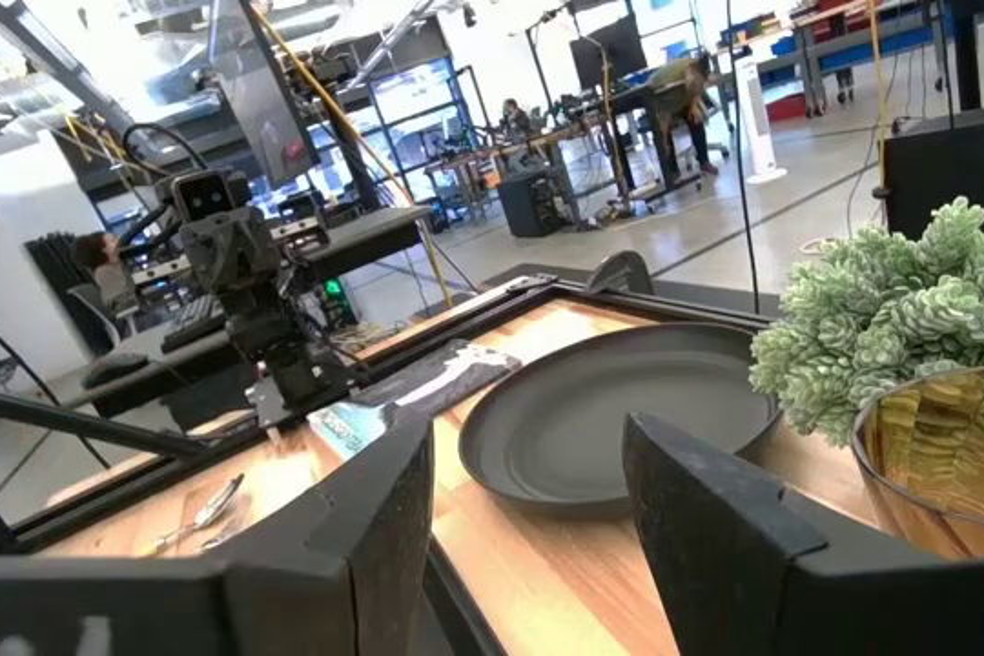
> To center the amber cup on the gripper's axis, what sideways and vertical motion is required (cm)? Just the number. Positive means right and up.
17.4, -6.1
> How much farther forward along the gripper's axis is the amber cup than the fingertips (cm)? Just the number.
10.0
